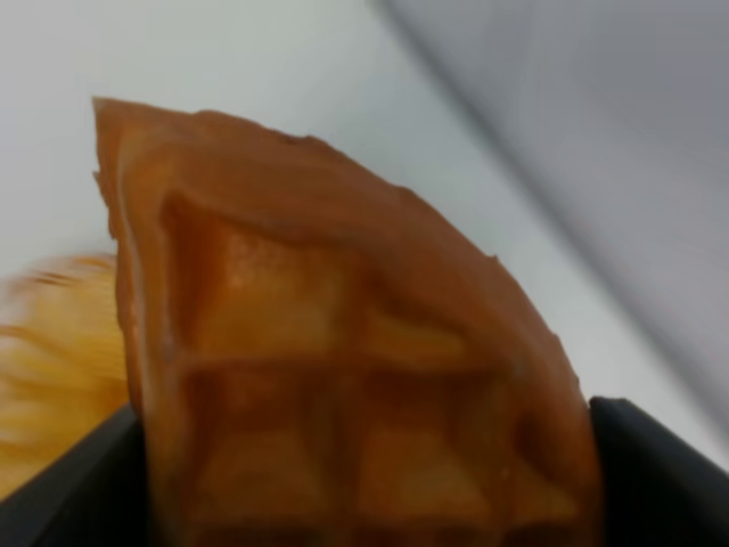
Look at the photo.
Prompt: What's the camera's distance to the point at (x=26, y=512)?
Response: About 81mm

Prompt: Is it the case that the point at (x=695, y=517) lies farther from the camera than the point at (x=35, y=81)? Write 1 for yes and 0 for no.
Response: 0

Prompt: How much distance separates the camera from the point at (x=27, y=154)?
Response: About 385mm

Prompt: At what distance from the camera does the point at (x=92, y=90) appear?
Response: About 404mm

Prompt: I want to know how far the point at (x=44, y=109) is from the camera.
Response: About 396mm

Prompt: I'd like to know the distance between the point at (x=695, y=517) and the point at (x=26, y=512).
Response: About 80mm

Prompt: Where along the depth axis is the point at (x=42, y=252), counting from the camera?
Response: About 364mm

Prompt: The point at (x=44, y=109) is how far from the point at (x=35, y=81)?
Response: About 21mm

